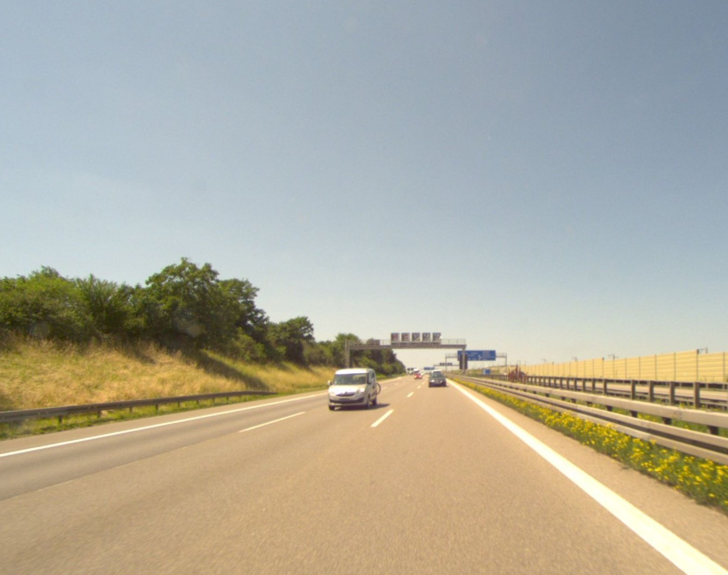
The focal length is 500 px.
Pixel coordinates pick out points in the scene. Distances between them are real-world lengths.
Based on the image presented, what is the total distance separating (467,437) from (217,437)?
22.7 ft

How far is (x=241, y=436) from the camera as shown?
14.4m

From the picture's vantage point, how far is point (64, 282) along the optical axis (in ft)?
137

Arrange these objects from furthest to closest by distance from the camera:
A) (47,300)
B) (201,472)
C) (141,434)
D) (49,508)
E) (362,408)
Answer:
1. (47,300)
2. (362,408)
3. (141,434)
4. (201,472)
5. (49,508)

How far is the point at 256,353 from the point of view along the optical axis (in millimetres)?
61789

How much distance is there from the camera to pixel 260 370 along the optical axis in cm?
5578

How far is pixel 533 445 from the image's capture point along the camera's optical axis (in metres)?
9.83

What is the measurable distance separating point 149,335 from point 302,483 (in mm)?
40217

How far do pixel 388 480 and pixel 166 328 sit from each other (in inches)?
1602

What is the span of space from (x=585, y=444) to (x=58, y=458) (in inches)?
453

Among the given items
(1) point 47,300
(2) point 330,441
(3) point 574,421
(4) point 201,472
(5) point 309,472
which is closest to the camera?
(5) point 309,472

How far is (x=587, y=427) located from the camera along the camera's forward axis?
9431mm

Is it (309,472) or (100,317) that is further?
(100,317)

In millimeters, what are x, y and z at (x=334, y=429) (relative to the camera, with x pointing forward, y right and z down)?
(14850, -833, 4313)

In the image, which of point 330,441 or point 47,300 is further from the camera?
point 47,300

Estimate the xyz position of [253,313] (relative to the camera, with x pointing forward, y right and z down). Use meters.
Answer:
(69.36, -14.13, 3.82)

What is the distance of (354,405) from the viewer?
20861mm

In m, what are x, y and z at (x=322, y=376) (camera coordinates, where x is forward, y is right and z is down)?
(75.12, -5.86, 13.50)

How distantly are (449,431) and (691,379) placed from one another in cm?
4967

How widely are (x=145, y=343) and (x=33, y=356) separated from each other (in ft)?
49.3

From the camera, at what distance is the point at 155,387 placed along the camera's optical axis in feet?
100

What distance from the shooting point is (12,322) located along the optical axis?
3098 cm

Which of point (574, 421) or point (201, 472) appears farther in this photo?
point (574, 421)
